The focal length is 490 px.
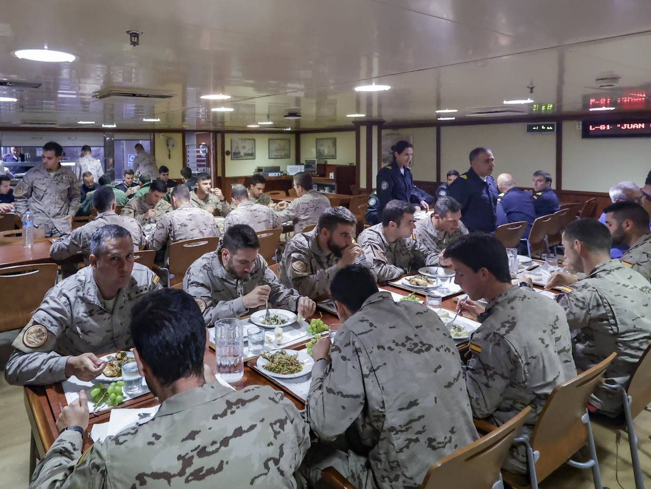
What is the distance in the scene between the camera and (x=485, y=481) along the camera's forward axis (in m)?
1.60

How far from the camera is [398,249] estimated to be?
4.00m

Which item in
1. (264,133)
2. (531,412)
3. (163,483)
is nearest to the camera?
(163,483)

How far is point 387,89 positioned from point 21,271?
3525 millimetres

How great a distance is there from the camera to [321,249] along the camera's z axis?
338 centimetres

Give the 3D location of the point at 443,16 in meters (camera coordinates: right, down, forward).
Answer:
(0.50, -0.96, 2.05)

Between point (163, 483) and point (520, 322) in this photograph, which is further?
point (520, 322)

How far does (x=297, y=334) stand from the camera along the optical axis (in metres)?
2.44

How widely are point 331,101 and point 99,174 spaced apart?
7278mm

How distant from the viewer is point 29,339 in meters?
2.02

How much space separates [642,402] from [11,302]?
157 inches

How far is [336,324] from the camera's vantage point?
2.26 meters

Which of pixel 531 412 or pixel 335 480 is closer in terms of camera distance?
pixel 335 480

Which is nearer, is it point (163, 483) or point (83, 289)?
point (163, 483)

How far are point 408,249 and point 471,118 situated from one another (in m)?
6.77

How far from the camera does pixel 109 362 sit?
2.04 meters

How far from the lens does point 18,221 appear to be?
21.9 ft

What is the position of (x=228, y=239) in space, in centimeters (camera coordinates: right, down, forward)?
(-55, -3, 275)

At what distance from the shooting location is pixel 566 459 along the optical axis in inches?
79.2

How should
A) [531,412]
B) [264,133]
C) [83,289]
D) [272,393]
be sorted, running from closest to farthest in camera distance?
[272,393] → [531,412] → [83,289] → [264,133]

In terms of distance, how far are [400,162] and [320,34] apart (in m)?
3.36

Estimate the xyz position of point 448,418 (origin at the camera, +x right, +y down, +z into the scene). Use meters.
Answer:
(0.40, 0.56, 1.57)

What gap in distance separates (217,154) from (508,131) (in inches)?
311
